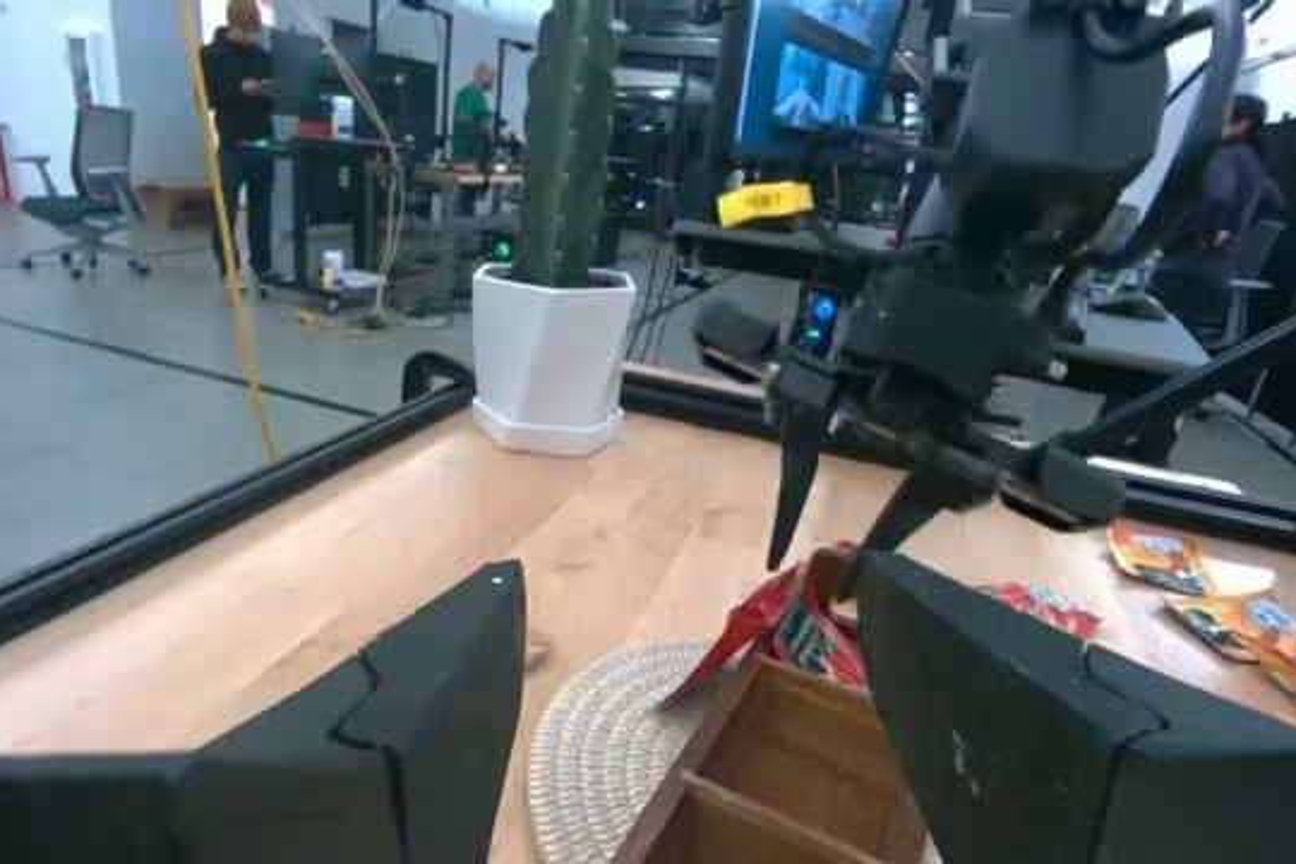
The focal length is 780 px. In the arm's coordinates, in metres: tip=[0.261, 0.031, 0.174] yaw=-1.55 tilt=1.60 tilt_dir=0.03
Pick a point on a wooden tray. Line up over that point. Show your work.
Wooden tray: at (786, 790)
Where the gripper would land: below the picture
Offset right in the picture ~ 0.076 m
Offset up in the picture ~ 0.143 m
Picture right, in the arm's axes = (cos(yaw), sin(yaw)) = (cos(-1.55), sin(-1.55)) = (0.021, -1.000)
Picture up, in the arm's axes = (-sin(yaw), cos(yaw)) = (1.000, 0.021)
Move = offset right * picture right + offset up * picture up = 0.076 * (0.021, -1.000) + 0.143 * (1.000, 0.021) = (0.145, -0.073) m
Target = tip + move = (0.261, 0.031) + (0.145, -0.073) = (0.406, -0.042) m
Length of the move = sqrt(0.145**2 + (-0.073)**2) = 0.162 m
Lined up already (within 0.02 m)? 0.162 >= 0.02, so no
